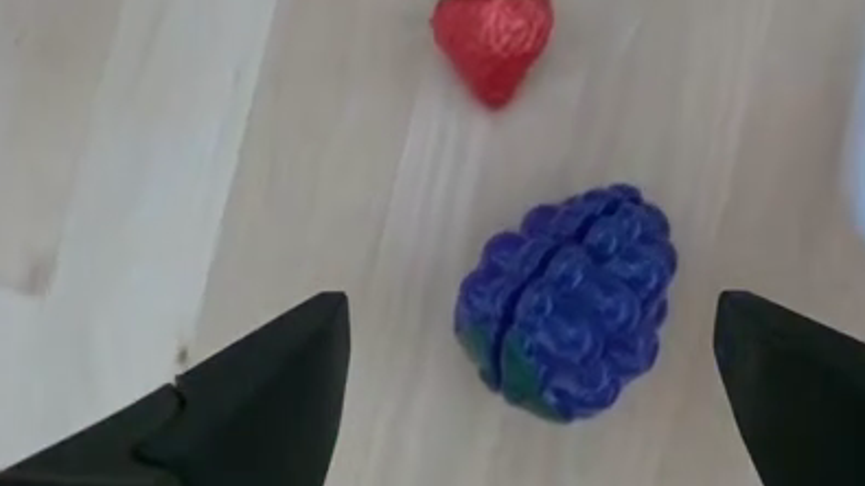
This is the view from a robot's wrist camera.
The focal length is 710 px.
The gap from the gripper tips to the dark purple toy blackberry is around 5.2 cm.
The gap between the jaw tips and the toy strawberry is about 9.4 cm.
